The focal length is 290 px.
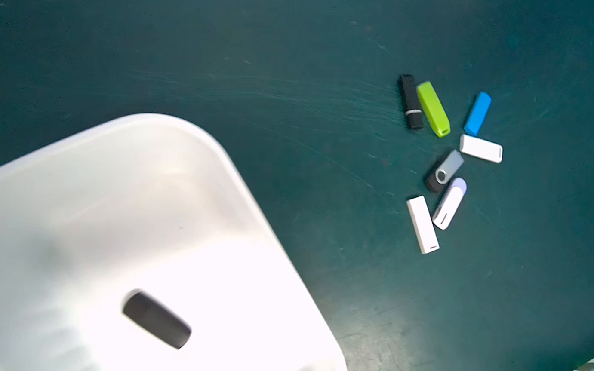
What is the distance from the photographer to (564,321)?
0.983 ft

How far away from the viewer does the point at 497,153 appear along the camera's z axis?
32.0cm

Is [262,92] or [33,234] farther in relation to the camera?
[262,92]

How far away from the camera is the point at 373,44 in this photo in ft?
1.046

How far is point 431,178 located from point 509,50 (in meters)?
0.208

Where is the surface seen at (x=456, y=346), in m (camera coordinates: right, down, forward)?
(0.170, 0.161, 0.274)

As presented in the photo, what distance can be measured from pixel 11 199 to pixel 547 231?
495 millimetres

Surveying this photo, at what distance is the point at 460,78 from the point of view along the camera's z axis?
332 millimetres

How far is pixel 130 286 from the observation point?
239 millimetres

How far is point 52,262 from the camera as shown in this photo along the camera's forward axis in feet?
0.758

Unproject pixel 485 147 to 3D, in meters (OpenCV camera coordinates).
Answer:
(0.222, -0.041, 0.318)

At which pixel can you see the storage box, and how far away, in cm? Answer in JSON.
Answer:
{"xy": [61, 213], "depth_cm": 23.6}

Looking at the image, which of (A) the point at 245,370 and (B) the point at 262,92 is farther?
(B) the point at 262,92

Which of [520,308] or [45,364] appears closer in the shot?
[45,364]

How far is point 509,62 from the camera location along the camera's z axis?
13.77 inches

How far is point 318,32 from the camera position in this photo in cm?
31.0

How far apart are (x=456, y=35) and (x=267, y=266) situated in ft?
1.090

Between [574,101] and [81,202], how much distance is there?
568mm
